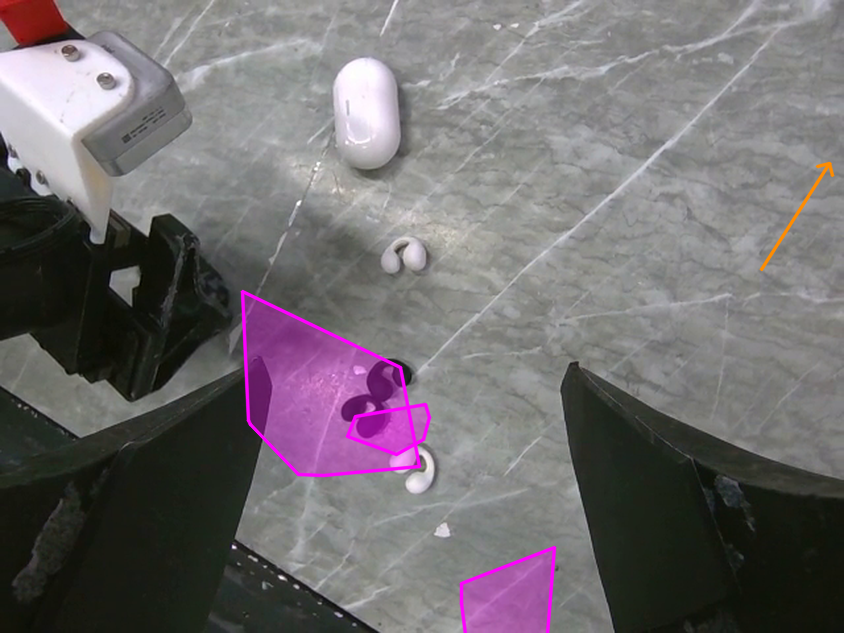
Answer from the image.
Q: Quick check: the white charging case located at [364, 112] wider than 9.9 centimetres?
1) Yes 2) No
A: 2
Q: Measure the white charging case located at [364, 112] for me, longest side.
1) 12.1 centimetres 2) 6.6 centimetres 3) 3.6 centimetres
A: 2
